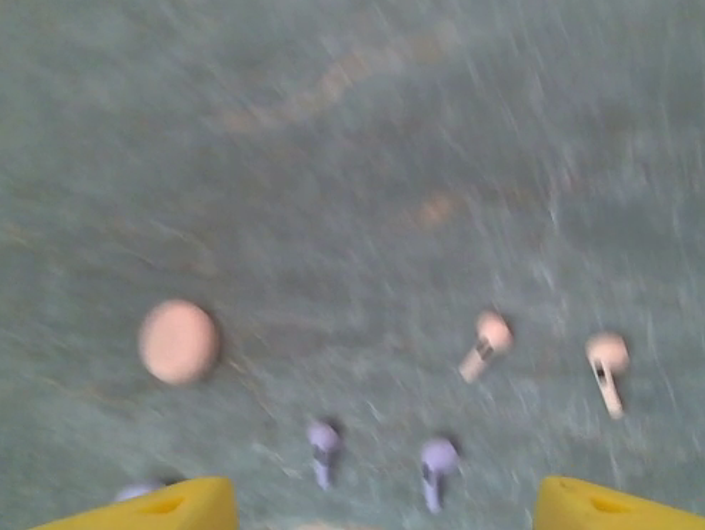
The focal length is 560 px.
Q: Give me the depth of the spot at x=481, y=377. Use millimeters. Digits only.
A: 263
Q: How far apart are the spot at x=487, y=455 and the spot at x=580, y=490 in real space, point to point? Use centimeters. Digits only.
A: 18.4
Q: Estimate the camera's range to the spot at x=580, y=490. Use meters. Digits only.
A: 0.079
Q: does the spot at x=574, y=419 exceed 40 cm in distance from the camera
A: no
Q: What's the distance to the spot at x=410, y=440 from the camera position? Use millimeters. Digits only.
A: 273
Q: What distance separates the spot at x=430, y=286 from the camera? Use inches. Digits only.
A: 11.3
